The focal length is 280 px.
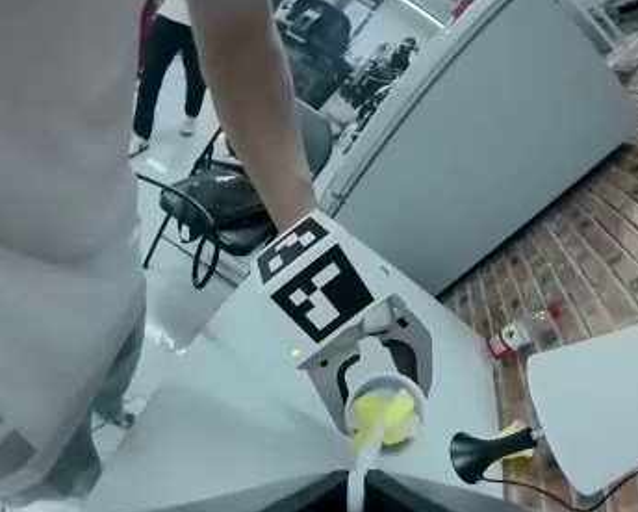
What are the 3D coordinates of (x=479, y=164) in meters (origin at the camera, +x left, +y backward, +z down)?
(-0.442, -0.739, -0.282)

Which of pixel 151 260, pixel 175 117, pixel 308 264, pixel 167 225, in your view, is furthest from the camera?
pixel 175 117

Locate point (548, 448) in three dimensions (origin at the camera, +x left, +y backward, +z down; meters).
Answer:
(-0.424, -0.332, 0.332)

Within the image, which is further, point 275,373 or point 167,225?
point 167,225

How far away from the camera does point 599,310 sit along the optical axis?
1.371 feet

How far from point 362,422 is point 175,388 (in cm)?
20.8

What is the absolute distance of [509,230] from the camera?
2.599 ft

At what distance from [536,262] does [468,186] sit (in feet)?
0.998

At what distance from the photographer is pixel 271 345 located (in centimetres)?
36.7

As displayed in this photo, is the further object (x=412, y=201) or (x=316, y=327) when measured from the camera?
(x=412, y=201)

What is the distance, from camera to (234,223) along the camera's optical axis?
1.019 metres

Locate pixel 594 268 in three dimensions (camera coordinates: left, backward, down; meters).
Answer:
(-0.646, -0.494, -0.014)

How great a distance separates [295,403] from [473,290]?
832 millimetres

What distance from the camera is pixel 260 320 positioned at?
0.389 meters

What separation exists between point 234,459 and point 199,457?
0.037 meters

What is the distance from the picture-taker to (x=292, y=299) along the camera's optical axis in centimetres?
16.8

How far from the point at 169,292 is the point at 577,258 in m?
1.445

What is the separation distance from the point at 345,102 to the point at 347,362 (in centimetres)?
371.3

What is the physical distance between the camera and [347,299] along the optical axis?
0.584 ft

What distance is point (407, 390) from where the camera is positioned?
21.5 centimetres

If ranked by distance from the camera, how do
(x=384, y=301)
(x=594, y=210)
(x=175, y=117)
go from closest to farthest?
(x=384, y=301) → (x=594, y=210) → (x=175, y=117)

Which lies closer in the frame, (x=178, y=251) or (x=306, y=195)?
(x=306, y=195)

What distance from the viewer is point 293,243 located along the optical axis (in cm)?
18.6
